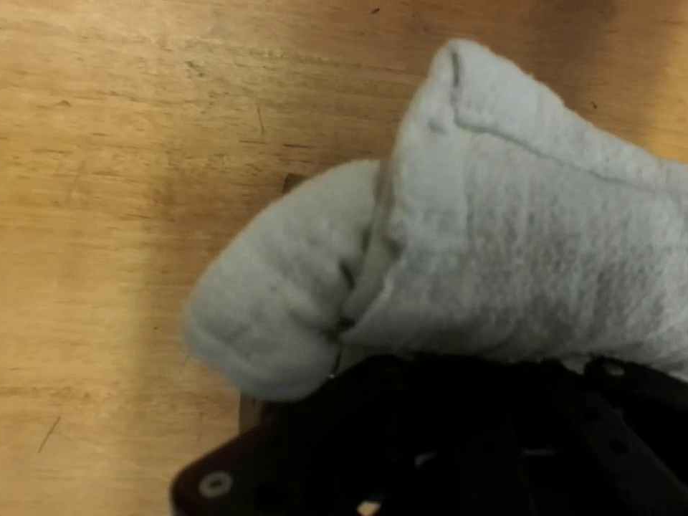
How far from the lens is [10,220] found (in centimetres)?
21.8

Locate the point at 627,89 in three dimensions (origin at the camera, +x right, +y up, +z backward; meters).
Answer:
(0.138, 0.082, -0.250)

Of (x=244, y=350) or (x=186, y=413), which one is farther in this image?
(x=186, y=413)

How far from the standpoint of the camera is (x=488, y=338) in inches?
4.58

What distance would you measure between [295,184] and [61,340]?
0.391 ft

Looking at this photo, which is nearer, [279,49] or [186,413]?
[279,49]

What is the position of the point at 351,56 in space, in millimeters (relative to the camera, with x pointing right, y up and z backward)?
(3, 87, -228)

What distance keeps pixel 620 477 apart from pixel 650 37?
246 mm

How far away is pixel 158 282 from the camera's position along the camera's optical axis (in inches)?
9.09

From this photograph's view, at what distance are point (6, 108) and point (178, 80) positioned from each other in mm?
65

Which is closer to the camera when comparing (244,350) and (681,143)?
(244,350)

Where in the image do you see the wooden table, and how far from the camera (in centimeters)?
[54, 214], 22.0 centimeters

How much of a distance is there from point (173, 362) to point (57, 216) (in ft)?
0.254

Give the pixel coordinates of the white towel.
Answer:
(583, 237)

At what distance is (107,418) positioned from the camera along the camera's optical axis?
0.779 ft

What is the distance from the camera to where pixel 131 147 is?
220 mm

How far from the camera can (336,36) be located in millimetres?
225

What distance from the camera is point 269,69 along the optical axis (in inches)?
8.79

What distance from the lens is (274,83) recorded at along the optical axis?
0.737 feet
